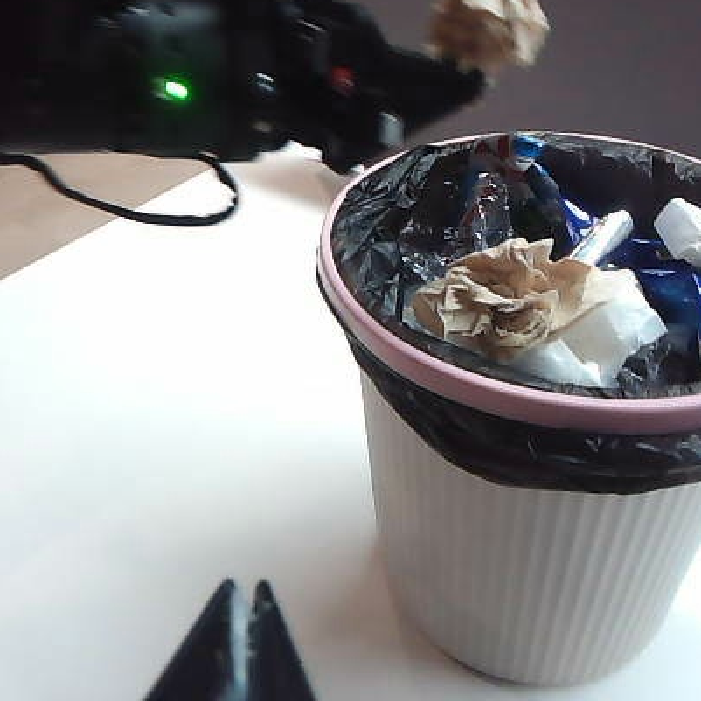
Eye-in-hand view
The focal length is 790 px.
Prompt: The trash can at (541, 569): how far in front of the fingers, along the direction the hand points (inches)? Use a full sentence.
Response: Moving straight along its axis, the tool tip reaches the level of the trash can at (541, 569) after 8 in.

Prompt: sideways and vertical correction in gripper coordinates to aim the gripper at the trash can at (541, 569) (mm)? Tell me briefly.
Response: Move the gripper 117 mm right and 248 mm down.

